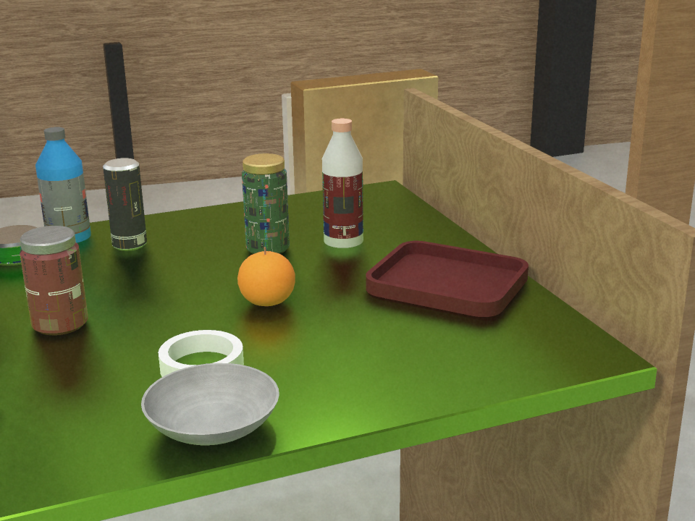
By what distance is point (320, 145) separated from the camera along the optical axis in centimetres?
305.9

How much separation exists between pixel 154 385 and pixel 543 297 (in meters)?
0.551

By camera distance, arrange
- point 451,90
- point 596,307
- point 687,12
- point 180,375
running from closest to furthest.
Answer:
point 180,375
point 596,307
point 687,12
point 451,90

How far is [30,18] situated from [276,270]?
300.6 cm

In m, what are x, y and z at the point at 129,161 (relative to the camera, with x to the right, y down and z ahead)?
(-0.327, -0.148, 1.453)

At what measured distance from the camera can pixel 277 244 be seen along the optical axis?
1.446m

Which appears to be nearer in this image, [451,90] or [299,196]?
[299,196]

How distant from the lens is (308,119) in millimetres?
3012

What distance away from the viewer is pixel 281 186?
1.418 metres

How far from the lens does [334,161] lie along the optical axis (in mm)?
1431

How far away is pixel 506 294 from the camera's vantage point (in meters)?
1.277

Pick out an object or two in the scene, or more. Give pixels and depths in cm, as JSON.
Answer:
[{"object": "bottle", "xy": [342, 188], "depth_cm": 144.3}, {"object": "jar", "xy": [266, 203], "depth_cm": 141.5}]

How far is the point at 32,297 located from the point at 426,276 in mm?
531

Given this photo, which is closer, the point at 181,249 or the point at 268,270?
the point at 268,270

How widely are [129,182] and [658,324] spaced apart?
2.544 ft

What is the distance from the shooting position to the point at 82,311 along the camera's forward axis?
123.7cm

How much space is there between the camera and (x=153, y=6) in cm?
395.1

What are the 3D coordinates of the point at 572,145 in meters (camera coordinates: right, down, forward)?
(1.054, -0.538, 4.539)
